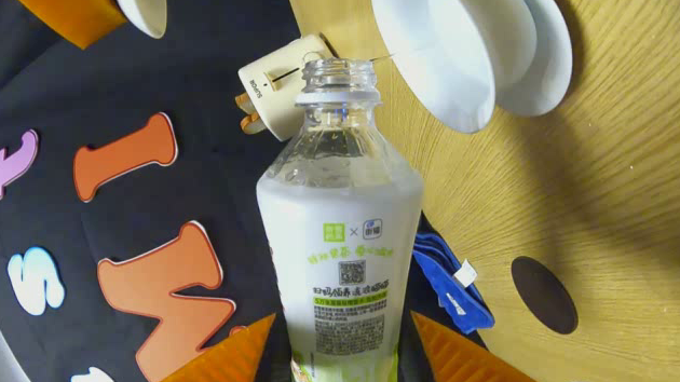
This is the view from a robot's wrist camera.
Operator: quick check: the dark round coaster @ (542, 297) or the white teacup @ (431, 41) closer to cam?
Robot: Comparing how far the dark round coaster @ (542, 297) and the white teacup @ (431, 41) are from the camera, the nearer is the white teacup.
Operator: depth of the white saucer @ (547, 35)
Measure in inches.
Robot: The distance between the lens and the white saucer @ (547, 35) is 3.9 in.
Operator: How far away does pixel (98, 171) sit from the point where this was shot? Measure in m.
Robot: From where the picture was taken, pixel (98, 171) is about 0.624 m away.
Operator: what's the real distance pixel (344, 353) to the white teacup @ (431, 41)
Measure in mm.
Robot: The white teacup @ (431, 41) lies at a distance from pixel (344, 353) of about 151 mm.
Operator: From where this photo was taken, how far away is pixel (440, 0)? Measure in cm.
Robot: The camera sees pixel (440, 0) at a depth of 12.0 cm.
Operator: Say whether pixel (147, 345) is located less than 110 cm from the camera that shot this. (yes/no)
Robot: Yes.
